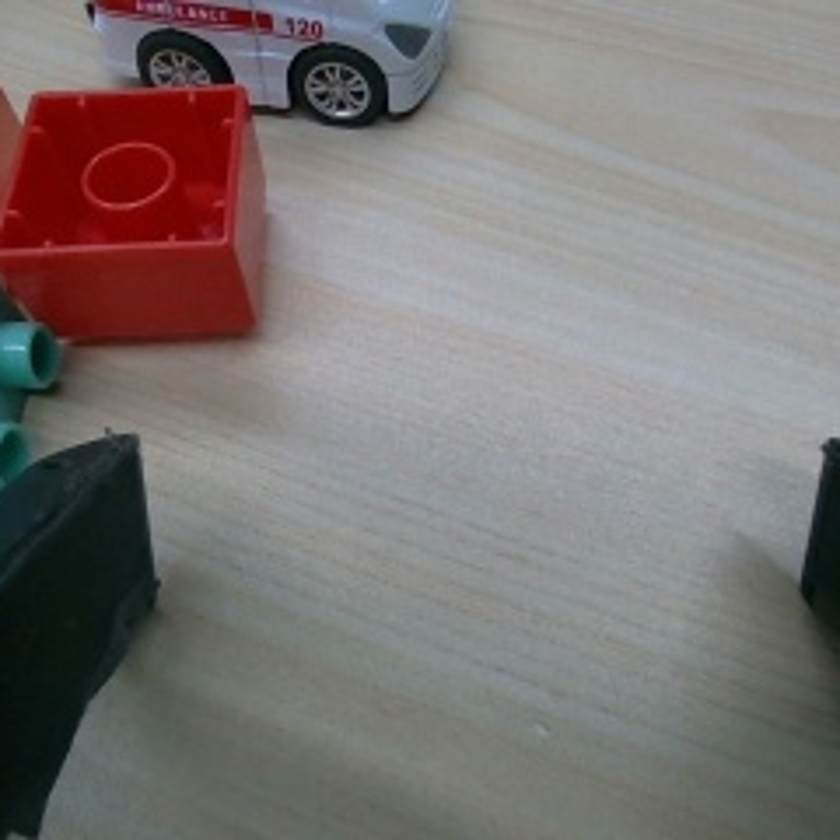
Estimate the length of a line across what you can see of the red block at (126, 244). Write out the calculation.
True span ≈ 3.6 cm
Endpoints: (120, 92), (130, 337)
Apparent span = √((130 − 120)² + (337 − 92)²) = 245 px
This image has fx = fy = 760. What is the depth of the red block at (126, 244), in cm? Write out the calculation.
Distance = focal length × true span / apparent span = 760 × 3.6 / 245 = 11.2 cm
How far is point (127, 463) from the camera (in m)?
0.08
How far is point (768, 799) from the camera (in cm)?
8.8
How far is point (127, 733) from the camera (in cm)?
9.1
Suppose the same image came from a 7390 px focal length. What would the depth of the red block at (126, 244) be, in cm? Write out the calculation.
Distance = focal length × true span / apparent span = 7390 × 3.6 / 245 = 108.6 cm
